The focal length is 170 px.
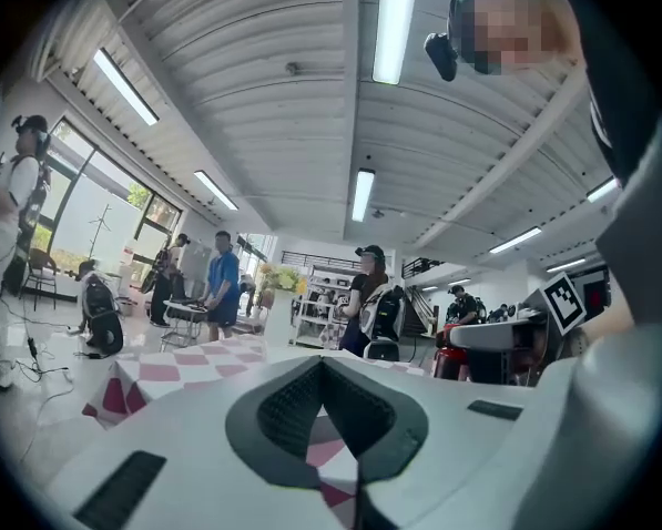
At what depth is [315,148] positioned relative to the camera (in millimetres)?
2005

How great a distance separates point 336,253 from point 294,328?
2350mm

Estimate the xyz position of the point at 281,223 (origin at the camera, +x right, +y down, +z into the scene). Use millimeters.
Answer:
(-1357, -1144, 4396)

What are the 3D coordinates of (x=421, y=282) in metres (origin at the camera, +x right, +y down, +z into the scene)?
(2.809, 0.519, 4.812)

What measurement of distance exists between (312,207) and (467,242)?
3.82 metres

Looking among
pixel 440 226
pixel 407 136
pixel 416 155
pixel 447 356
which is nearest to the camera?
pixel 447 356

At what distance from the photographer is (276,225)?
177.09 inches

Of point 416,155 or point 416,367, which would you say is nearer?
point 416,367

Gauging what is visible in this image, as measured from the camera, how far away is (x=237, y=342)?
22.29 inches

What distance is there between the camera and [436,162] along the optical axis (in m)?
1.85

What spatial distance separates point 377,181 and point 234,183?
2.48 metres

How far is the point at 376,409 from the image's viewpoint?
60 mm

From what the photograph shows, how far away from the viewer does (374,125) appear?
1.58 m

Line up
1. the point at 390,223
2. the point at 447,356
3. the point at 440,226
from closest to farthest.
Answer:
the point at 447,356 < the point at 440,226 < the point at 390,223

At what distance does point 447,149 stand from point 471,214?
5.149 ft

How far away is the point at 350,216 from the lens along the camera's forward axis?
3.62 metres

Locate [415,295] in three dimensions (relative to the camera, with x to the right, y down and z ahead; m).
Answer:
(2.695, 0.963, 4.993)

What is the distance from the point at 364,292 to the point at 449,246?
3.97m

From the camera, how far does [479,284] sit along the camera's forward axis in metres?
4.28

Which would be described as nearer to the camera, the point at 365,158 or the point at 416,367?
the point at 416,367

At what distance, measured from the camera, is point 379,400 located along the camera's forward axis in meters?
0.06

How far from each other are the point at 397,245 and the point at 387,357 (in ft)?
12.19

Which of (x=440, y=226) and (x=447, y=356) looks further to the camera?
(x=440, y=226)
